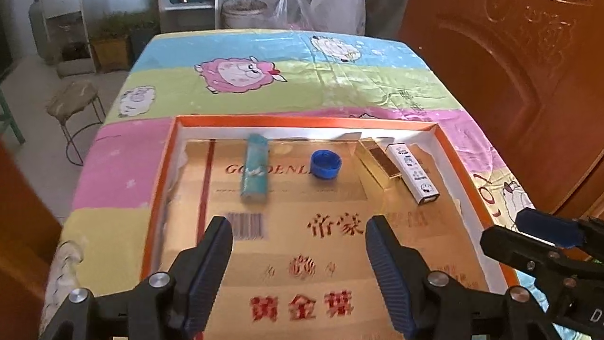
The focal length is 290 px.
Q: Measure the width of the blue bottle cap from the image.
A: ~30 mm.
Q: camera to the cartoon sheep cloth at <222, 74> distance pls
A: ~407 mm.
